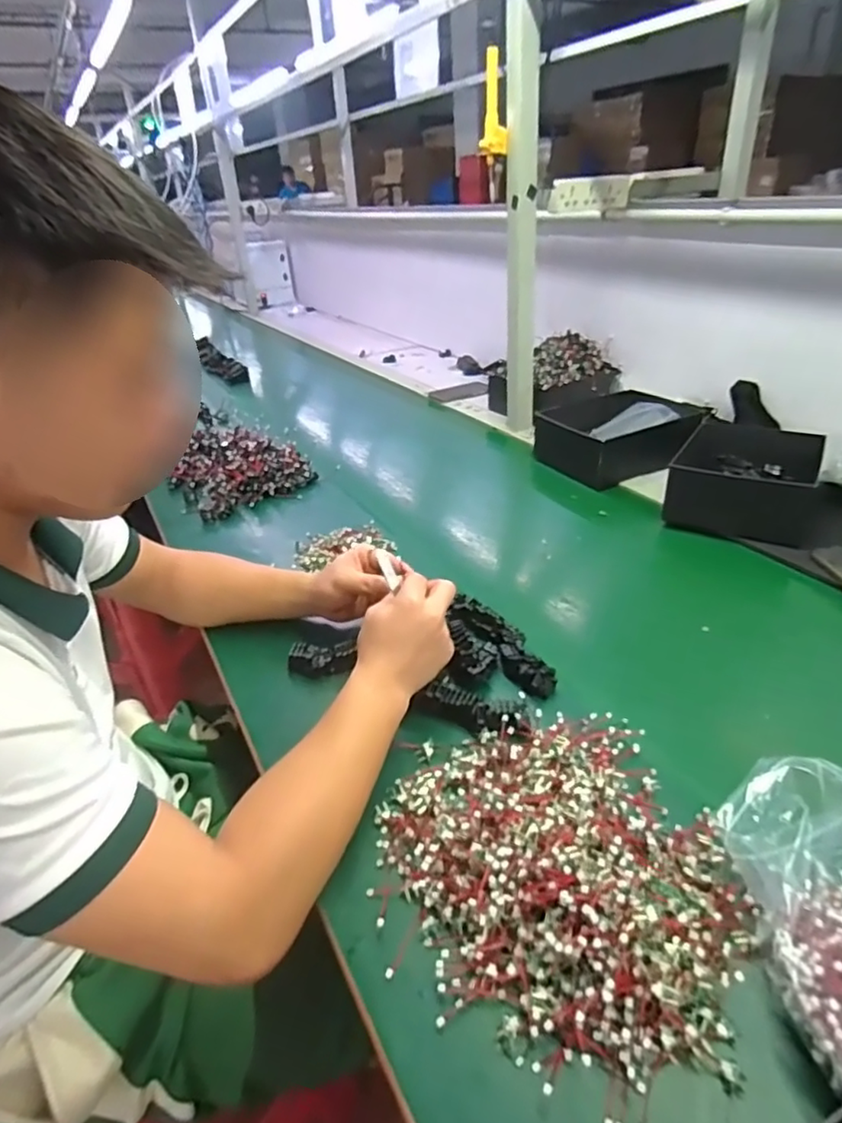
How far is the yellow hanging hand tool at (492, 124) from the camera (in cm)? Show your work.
Opposite edges: (496, 46), (489, 156)
True size across the view ≈ 18.3 cm
Size in pixels = sqrt((496 - 489)^2 + (156 - 46)^2) = 110 px
Focal length ≈ 610 px
Distance = focal length * true size / size in pixels = 610 * 18.3 / 110 = 101.5 cm
